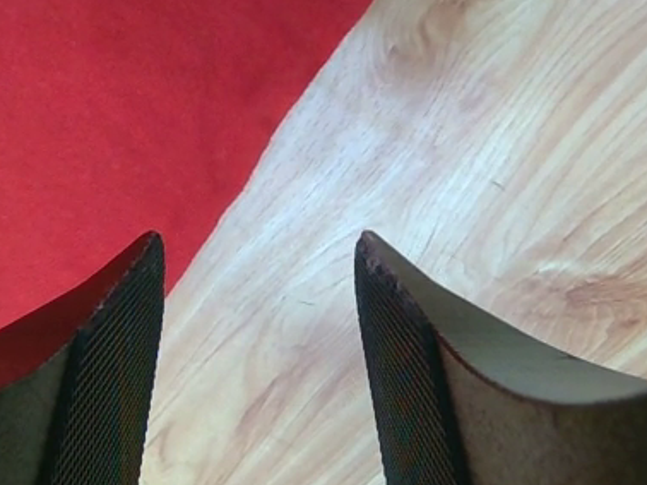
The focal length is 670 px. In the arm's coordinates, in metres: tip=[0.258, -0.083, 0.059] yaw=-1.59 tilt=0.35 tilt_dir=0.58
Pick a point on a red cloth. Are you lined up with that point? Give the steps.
Red cloth: at (29, 23)
Where the gripper would land: (294, 146)
Error right in the picture ≈ -0.073 m
Error up in the picture ≈ 0.033 m
Picture right, in the arm's axes = (cos(yaw), sin(yaw)) = (cos(-1.59), sin(-1.59)) = (-0.019, -1.000)
Picture up, in the arm's axes = (-sin(yaw), cos(yaw)) = (1.000, -0.019)
Move = error right × picture right + error up × picture up = -0.073 × (-0.019, -1.000) + 0.033 × (1.000, -0.019) = (0.034, 0.072) m
Goal = tip + move = (0.258, -0.083) + (0.034, 0.072) = (0.292, -0.011) m
Distance to move = √(0.034² + 0.072²) = 0.080 m
Lined up (within 0.02 m)? 0.080 ≥ 0.02, so no
